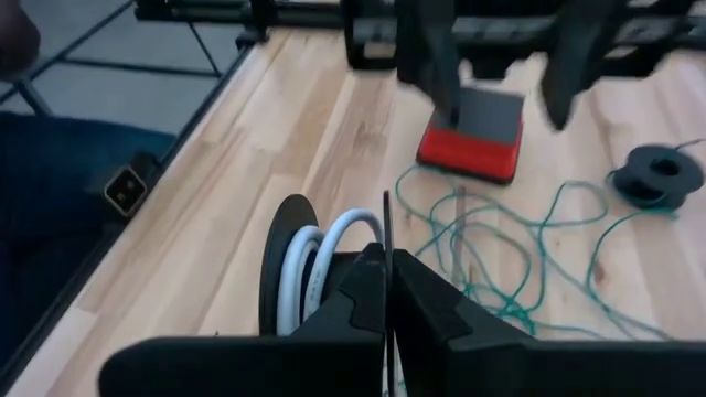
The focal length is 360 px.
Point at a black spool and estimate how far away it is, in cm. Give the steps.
Pixel: (660, 175)
Opposite edges: (631, 151), (683, 202)
Size in the image = sqrt((683 - 631)^2 + (202 - 151)^2) = 73 px
Actual size: about 7.2 cm
Distance = focal length * actual size / size in the image = 360 * 7.2 / 73 = 35.5 cm
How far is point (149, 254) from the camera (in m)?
0.38
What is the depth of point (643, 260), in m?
0.34
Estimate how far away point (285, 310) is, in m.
0.09
